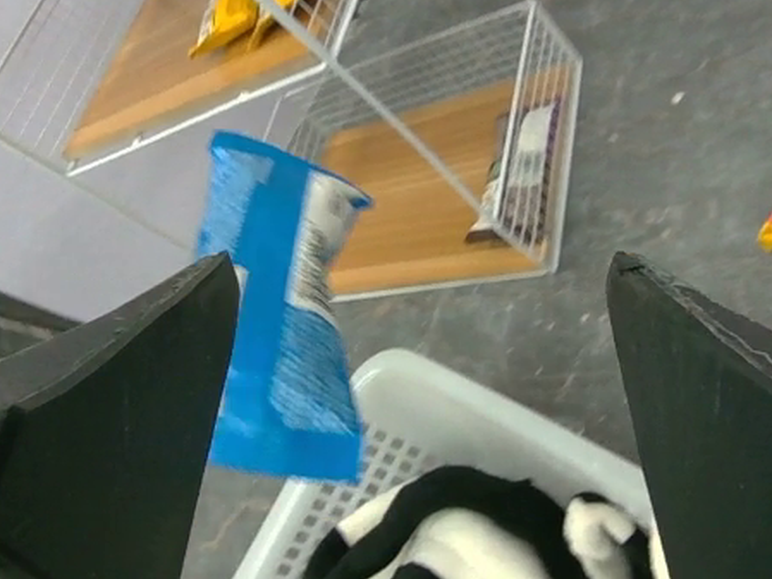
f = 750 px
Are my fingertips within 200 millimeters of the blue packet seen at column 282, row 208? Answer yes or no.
Yes
